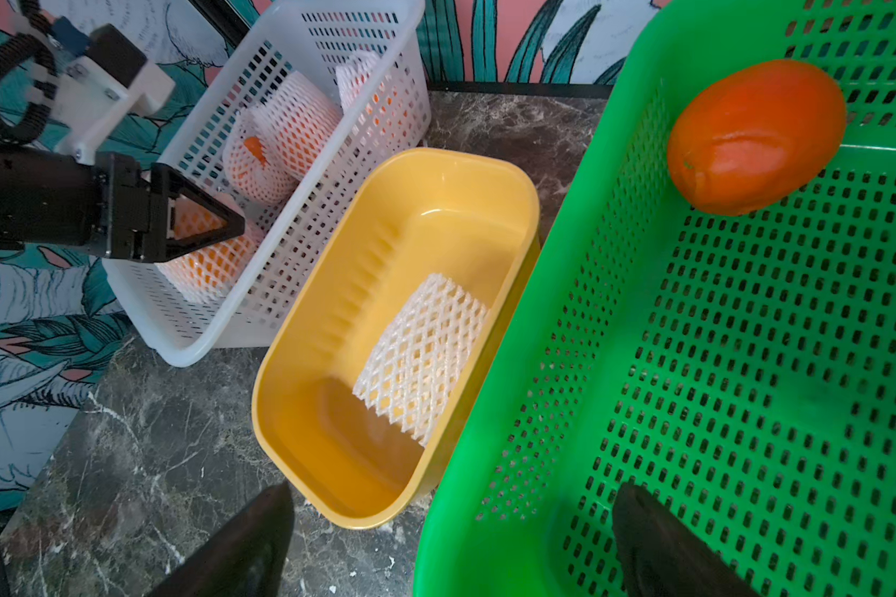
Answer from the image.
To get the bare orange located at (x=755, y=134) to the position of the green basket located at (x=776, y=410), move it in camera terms 2 cm to the right, 14 cm down and 1 cm forward.
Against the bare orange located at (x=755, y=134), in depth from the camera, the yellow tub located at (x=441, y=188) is farther.
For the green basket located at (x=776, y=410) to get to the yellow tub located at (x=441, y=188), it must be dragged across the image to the left.
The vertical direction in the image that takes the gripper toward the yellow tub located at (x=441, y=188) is up.
